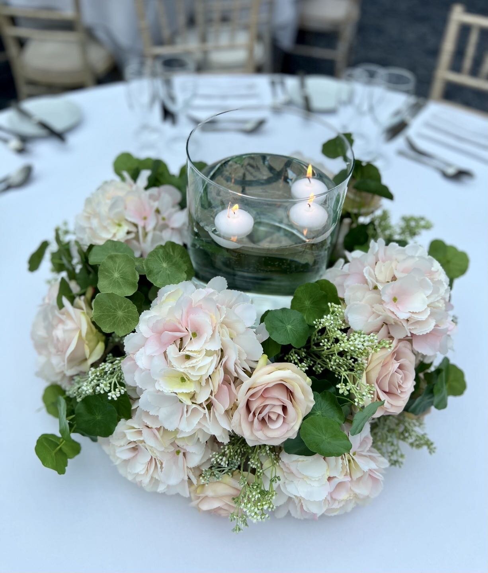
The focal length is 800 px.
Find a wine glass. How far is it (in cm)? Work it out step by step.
Location: (177, 92)
Edges: (176, 54), (178, 150)
Apparent size = √((178 - 176)² + (150 - 54)²) = 96 px
Actual size ≈ 20.5 cm
Distance from the camera = focal length × actual size / apparent size = 800 × 20.5 / 96 = 170.8 cm
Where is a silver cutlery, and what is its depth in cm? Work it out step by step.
Location: (434, 165)
Edges: (397, 151), (464, 177)
Apparent size = √((464 - 397)² + (177 - 151)²) = 72 px
Actual size ≈ 15.0 cm
Distance from the camera = focal length × actual size / apparent size = 800 × 15.0 / 72 = 166.7 cm
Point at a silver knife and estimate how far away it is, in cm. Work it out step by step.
Location: (38, 121)
Edges: (12, 104), (65, 140)
Apparent size = √((65 - 12)² + (140 - 104)²) = 64 px
Actual size ≈ 13.5 cm
Distance from the camera = focal length × actual size / apparent size = 800 × 13.5 / 64 = 168.8 cm
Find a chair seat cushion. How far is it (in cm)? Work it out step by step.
Location: (63, 61)
Edges: (20, 61), (112, 61)
Apparent size = 112 - 20 = 92 px
Actual size ≈ 30.8 cm
Distance from the camera = focal length × actual size / apparent size = 800 × 30.8 / 92 = 267.8 cm
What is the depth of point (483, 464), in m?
1.23
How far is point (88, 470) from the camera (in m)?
1.20
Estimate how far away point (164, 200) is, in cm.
125.8
